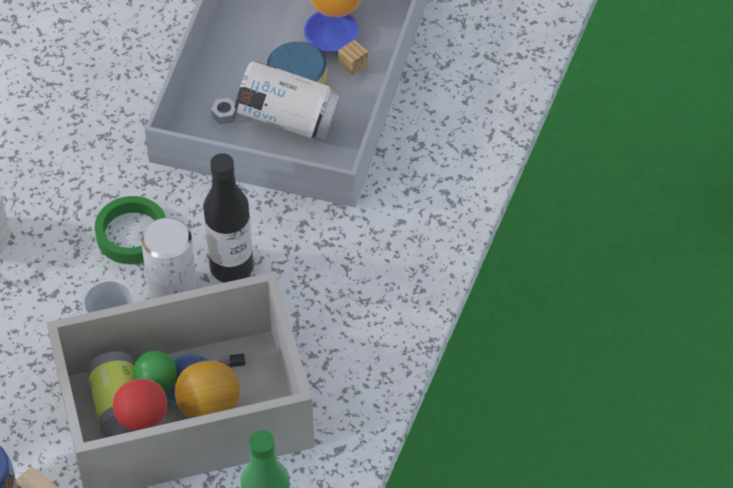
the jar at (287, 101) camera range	3.36 meters
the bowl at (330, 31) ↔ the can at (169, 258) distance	0.53 meters
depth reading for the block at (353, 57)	3.47 meters
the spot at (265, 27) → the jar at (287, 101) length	0.22 meters
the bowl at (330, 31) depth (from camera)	3.53 meters
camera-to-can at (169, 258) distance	3.17 meters
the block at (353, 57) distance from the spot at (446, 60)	0.14 meters
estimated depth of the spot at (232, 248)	3.22 meters
